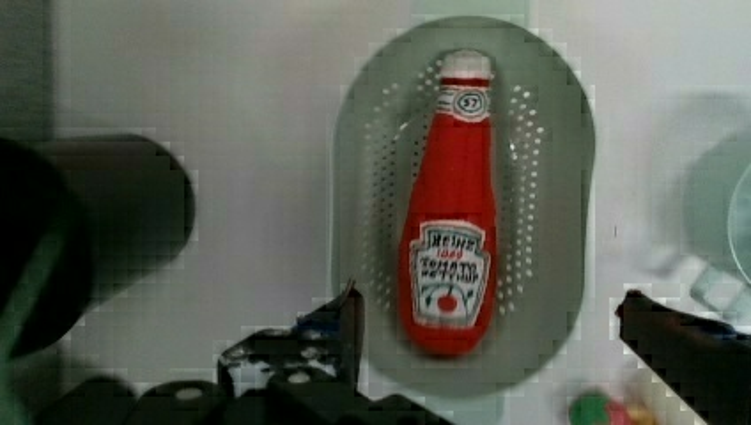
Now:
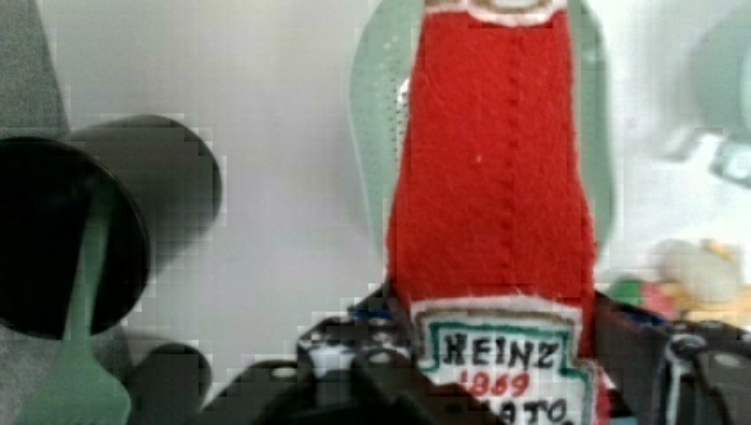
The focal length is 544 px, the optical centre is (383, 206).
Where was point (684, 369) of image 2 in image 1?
on the gripper
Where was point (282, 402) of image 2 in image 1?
on the gripper
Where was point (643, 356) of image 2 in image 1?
on the gripper
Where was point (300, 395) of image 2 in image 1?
on the gripper
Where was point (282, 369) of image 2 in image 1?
on the gripper
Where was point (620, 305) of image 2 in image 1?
on the gripper
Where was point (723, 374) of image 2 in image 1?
on the gripper
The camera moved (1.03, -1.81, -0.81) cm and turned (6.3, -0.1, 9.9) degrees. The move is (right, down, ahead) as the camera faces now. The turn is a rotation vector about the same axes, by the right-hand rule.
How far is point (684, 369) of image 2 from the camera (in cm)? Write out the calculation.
In image 1: it moves with the camera, so can't triangulate
Depth by eye ~ 11.3 cm
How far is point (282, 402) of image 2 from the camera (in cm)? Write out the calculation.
In image 1: it moves with the camera, so can't triangulate
Depth by eye ~ 9.5 cm
